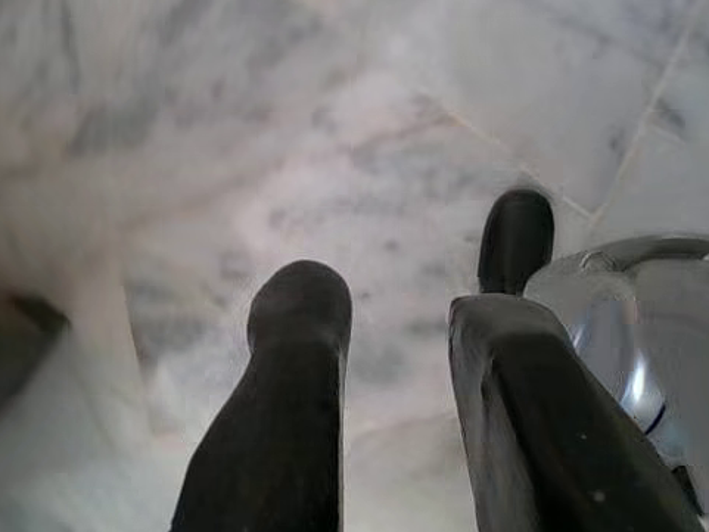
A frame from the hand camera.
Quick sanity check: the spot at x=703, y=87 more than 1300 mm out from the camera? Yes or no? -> No
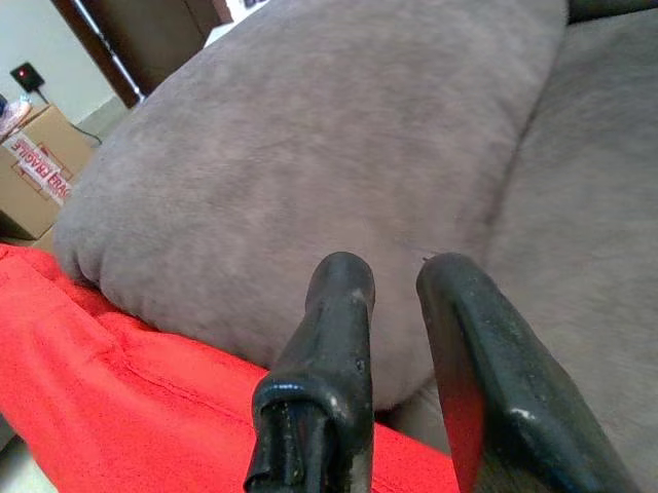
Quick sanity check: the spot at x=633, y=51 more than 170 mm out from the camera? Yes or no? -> Yes
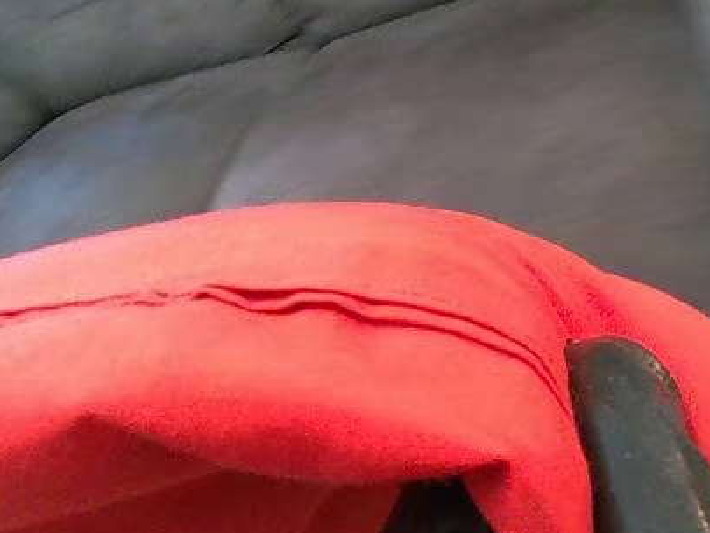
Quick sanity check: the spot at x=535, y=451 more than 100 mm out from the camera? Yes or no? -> No
